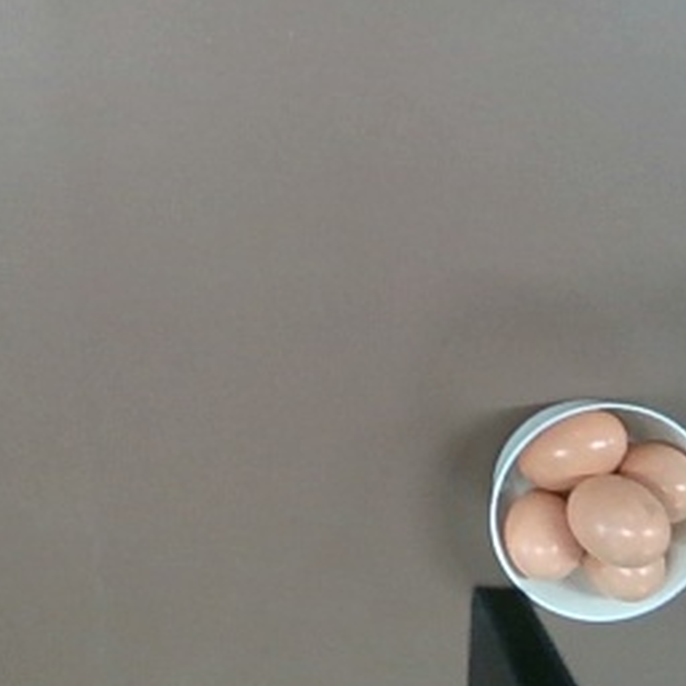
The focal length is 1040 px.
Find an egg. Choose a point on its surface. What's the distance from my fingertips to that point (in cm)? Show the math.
Where the fingertips would meet: pixel (173, 606), depth ~ 16.4 cm
Egg: pixel (585, 446), depth ~ 53.5 cm
Forward = object depth - fingertip depth = 53.5 - 16.4 = 37.1 cm
Right of the fingertips ~ 18.8 cm
Down from the fingertips ~ 5.2 cm
Total distance = sqrt(forward**2 + right**2 + down**2) = sqrt(37.1**2 + 18.8**2 + 5.2**2) = 41.9 cm
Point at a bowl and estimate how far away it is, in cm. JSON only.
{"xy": [572, 598], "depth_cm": 53.9}
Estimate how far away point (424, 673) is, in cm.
59.3
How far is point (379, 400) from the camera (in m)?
0.573
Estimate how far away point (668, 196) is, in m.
0.555
